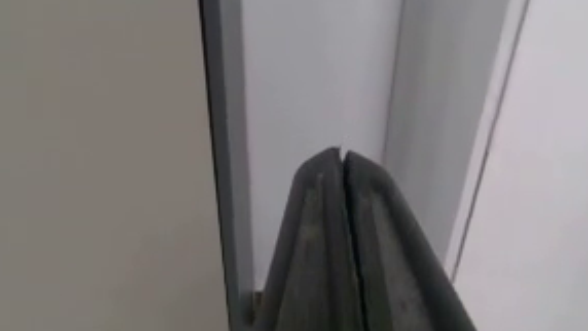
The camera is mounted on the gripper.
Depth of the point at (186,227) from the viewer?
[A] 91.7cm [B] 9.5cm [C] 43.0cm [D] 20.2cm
C
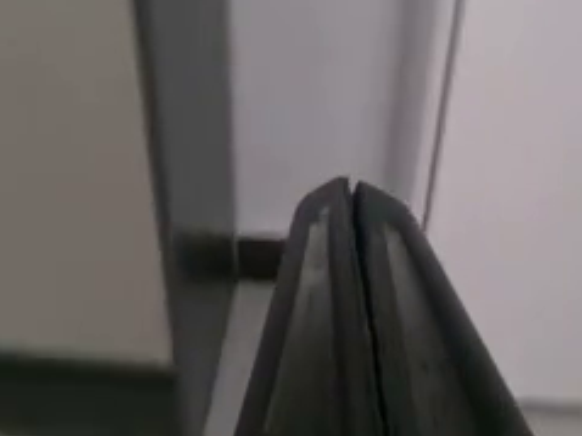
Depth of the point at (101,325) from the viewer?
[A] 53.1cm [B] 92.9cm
A
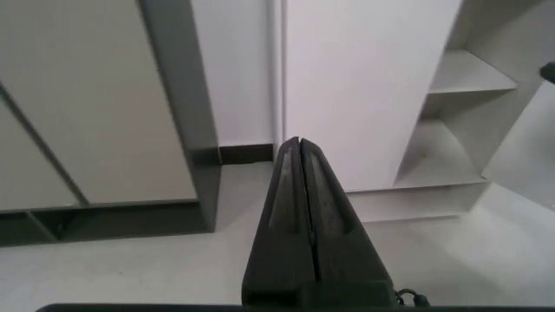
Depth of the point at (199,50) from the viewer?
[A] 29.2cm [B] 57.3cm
B
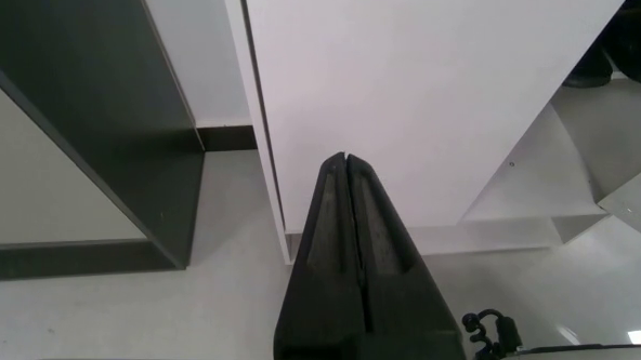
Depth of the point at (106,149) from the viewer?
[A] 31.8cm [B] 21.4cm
A
